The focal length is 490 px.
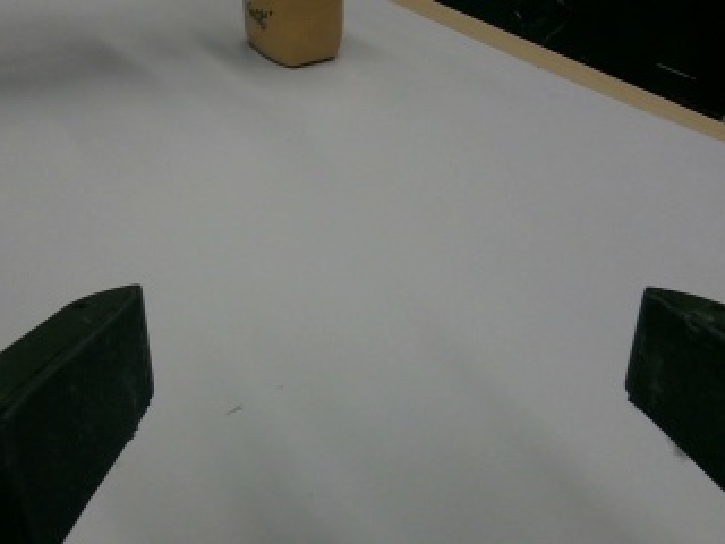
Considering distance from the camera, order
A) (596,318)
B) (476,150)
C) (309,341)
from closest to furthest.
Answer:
(309,341), (596,318), (476,150)

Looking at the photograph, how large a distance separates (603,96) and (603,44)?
1.57m

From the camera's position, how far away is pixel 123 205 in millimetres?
253

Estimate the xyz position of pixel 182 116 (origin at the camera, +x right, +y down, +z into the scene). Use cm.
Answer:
(-11.9, -10.2, 32.0)

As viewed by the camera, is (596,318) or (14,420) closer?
(14,420)

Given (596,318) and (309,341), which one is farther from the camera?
(596,318)

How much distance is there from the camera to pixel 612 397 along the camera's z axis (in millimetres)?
198

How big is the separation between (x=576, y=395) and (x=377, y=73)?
293 mm

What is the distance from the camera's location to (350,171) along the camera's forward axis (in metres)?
0.29

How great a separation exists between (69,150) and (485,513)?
288 mm

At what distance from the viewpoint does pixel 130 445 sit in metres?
0.17

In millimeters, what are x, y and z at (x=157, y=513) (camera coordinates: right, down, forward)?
(-65, 76, 151)

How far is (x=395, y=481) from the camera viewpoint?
0.17 metres

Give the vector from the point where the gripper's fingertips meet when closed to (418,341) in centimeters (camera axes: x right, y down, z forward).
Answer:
(1.8, 2.1, 9.6)

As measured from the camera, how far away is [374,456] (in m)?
0.17

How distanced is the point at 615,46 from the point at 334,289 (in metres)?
1.84

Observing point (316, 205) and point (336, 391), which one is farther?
point (316, 205)

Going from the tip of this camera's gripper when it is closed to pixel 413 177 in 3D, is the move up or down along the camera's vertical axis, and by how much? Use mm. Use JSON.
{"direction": "up", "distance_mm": 64}

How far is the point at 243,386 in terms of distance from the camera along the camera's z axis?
0.610 feet

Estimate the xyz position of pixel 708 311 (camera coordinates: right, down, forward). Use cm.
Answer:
(5.7, 0.7, 8.2)

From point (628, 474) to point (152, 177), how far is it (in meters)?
0.26

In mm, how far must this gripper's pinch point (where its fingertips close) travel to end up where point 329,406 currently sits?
84

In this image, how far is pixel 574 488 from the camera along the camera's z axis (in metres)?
0.17

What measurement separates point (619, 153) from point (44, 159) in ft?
1.18

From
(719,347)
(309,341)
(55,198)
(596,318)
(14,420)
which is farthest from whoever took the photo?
(55,198)

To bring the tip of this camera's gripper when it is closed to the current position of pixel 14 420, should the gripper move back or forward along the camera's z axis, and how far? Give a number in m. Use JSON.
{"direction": "back", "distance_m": 0.059}

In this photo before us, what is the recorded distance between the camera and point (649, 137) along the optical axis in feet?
1.17
